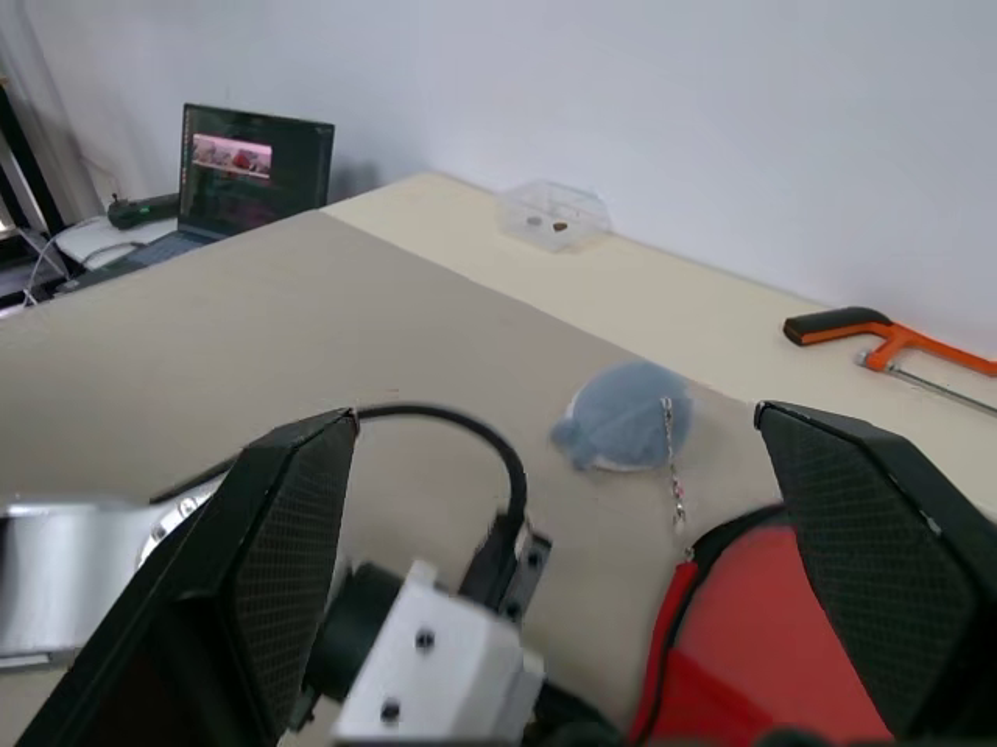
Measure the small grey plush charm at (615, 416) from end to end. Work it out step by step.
Actual size ≈ 9.6 cm
Endpoints: (564, 416), (690, 416)
Size in the image = 690 - 564 = 126 px
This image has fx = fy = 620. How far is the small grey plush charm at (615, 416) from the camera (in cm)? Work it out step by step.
Depth = focal length × actual size / size in the image = 620 × 9.6 / 126 = 47.2 cm
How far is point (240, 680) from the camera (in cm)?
6.5
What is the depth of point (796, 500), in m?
0.094
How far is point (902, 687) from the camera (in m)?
0.069
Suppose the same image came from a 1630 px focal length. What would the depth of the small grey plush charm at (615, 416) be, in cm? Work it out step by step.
Depth = focal length × actual size / size in the image = 1630 × 9.6 / 126 = 124.2 cm
